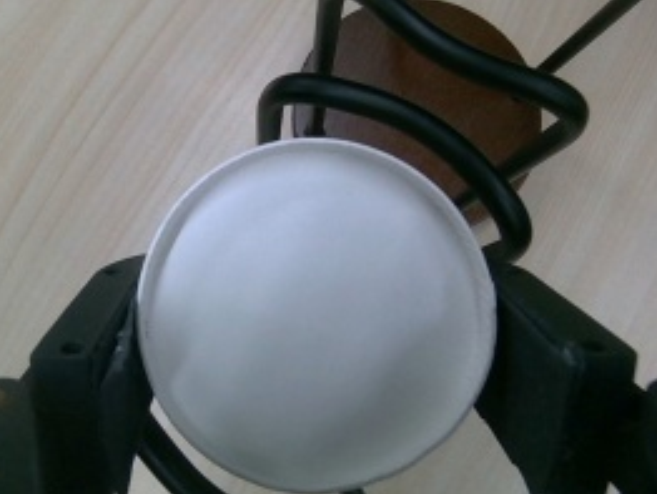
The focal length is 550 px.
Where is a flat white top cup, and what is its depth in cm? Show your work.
Pixel: (314, 317)
Edges: (155, 394), (471, 236)
Size in the image = sqrt((471 - 155)^2 + (394 - 236)^2) = 353 px
Real size: about 5.4 cm
Depth = focal length * real size / size in the image = 550 * 5.4 / 353 = 8.4 cm
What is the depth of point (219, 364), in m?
0.083
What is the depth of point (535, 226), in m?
0.238
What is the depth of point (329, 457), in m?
0.081
